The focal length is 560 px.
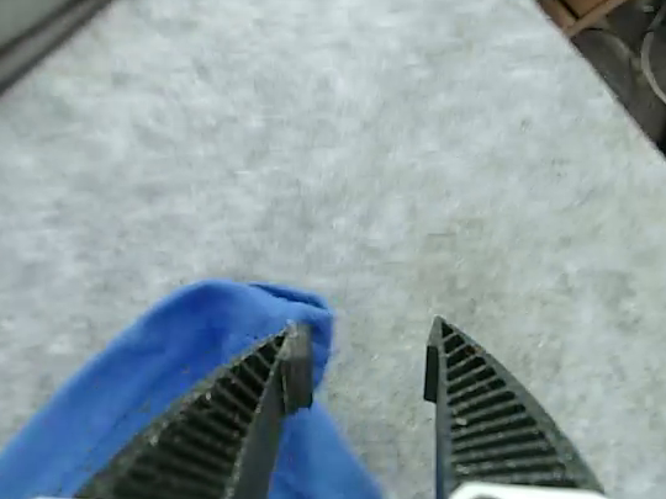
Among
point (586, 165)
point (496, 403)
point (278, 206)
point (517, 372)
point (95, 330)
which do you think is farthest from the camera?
point (586, 165)

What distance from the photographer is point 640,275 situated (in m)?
0.218

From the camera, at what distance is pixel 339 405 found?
0.167m

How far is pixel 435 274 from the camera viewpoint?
0.186 meters

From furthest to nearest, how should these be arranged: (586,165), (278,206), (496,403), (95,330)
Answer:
(586,165) → (278,206) → (95,330) → (496,403)

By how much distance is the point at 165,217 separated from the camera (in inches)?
6.23

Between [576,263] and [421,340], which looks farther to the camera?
[576,263]

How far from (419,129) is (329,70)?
3.6cm

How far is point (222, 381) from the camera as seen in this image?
4.20 inches

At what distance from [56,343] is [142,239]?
0.034 metres

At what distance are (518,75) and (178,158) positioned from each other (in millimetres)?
130

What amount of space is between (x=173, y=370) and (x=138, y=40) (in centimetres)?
9.5

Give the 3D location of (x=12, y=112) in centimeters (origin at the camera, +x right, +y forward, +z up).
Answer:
(-8.4, 14.9, 3.6)

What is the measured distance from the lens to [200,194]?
16.3cm

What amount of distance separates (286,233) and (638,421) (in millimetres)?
149

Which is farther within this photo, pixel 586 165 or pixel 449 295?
pixel 586 165

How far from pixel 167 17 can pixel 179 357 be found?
0.099m

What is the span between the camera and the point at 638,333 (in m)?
0.214

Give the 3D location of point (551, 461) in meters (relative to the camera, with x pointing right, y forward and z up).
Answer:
(0.034, 0.086, -0.033)

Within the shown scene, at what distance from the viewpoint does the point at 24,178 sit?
0.147 meters

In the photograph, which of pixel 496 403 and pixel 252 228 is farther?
pixel 252 228

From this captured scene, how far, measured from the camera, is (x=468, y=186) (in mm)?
196

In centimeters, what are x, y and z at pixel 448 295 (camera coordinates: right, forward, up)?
(3.8, 18.7, -1.5)
